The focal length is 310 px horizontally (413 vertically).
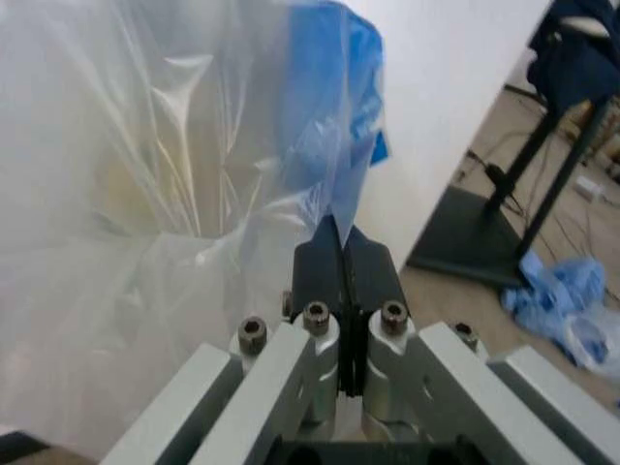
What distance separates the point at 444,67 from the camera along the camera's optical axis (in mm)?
504

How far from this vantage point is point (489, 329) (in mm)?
1111

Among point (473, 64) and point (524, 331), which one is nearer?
point (473, 64)

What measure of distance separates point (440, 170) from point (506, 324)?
76.7cm

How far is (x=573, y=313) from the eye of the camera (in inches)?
45.84

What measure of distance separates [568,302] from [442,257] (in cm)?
54.1

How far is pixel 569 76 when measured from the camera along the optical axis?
856 mm

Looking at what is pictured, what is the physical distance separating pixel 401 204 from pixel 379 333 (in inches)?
24.20

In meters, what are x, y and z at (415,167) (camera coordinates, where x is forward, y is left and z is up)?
(0.620, -0.213, 0.102)

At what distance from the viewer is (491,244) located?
129.6 centimetres

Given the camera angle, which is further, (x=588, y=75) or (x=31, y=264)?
(x=588, y=75)

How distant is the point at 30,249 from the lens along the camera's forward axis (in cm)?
34.9

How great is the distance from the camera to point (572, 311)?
1184 mm

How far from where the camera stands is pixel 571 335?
111.8cm

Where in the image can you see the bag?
(173, 194)

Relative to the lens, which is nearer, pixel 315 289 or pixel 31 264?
pixel 315 289

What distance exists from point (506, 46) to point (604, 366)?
3.531 feet

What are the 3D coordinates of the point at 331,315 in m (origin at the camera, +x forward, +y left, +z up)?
(0.091, -0.007, -0.017)
